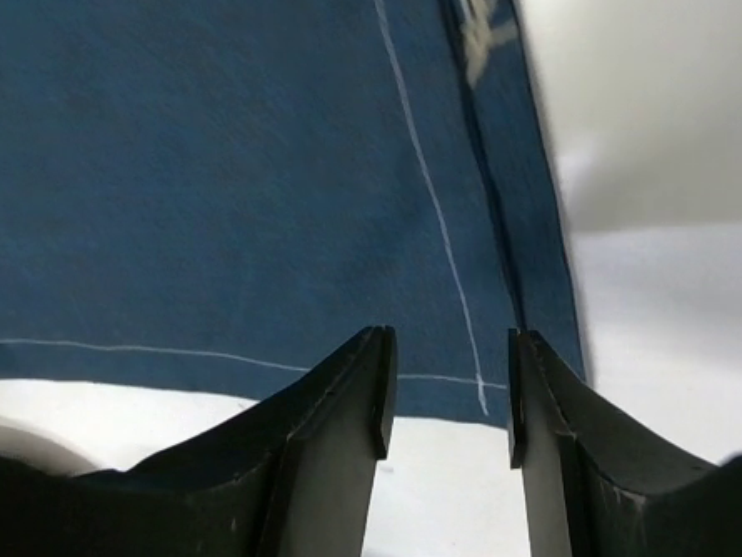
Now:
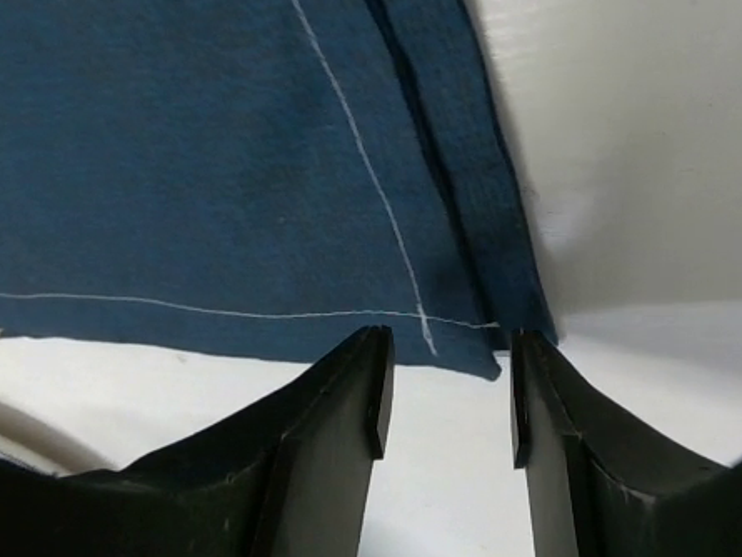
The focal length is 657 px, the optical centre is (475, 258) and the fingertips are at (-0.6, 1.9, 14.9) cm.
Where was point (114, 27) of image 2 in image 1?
[251, 145]
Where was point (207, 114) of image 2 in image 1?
[322, 216]
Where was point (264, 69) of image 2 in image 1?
[379, 188]
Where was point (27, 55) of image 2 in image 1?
[167, 157]
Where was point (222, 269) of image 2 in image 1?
[306, 334]
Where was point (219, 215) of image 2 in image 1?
[316, 292]
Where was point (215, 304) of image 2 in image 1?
[292, 361]
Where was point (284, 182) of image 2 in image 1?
[378, 271]
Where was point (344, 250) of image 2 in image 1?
[418, 327]
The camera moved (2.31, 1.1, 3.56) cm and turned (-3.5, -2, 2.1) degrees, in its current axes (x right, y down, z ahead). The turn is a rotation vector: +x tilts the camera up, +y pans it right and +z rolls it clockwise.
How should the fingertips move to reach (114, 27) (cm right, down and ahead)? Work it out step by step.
Same point in image 1: (251, 145)
Lens distortion: small
With the camera's turn undone = (251, 145) rotated by (3.5, 2, -2.1) degrees = (269, 113)
Disparity in x = 269 − 114 = 155 px
Pixels from centre = 269 − 475 = -206 px
Depth = (focal length × move right − pixels from centre × move ahead) ÷ disparity = (657 × 2.31 − (-206) × 3.56) ÷ 155 = (1517.67 − (-733.36)) ÷ 155 = 2251.03 ÷ 155 = 14.5 cm
Right of the camera ≈ -8.1 cm
Down from the camera ≈ -5.2 cm
From the fingertips = (right, down, depth) − fingertips = (-8.1, -5.2, 14.5) − (-0.6, 1.9, 14.9) = (-7.5, -7.1, -0.4) cm
If I closed now, would that point be between the fingertips? no
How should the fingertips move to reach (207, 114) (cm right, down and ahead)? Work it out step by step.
Same point in image 1: (322, 216)
Lens distortion: small
With the camera's turn undone = (322, 216) rotated by (3.5, 2, -2.1) degrees = (343, 181)
Disparity in x = 343 − 207 = 136 px
Pixels from centre = 343 − 475 = -132 px
Depth = (focal length × move right − pixels from centre × move ahead) ÷ disparity = (657 × 2.31 − (-132) × 3.56) ÷ 136 = (1517.67 − (-469.92)) ÷ 136 = 1987.59 ÷ 136 = 14.6 cm
Right of the camera = (x − centre x) × depth ÷ focal length = (207 − 475) × 14.6 ÷ 657 = -6.0 cm
Down from the camera = (y − centre y) × depth ÷ focal length = (114 − 258) × 14.6 ÷ 657 = -3.2 cm
From the fingertips = (right, down, depth) − fingertips = (-6.0, -3.2, 14.6) − (-0.6, 1.9, 14.9) = (-5.4, -5.1, -0.3) cm
If I closed now, would that point be between the fingertips? no
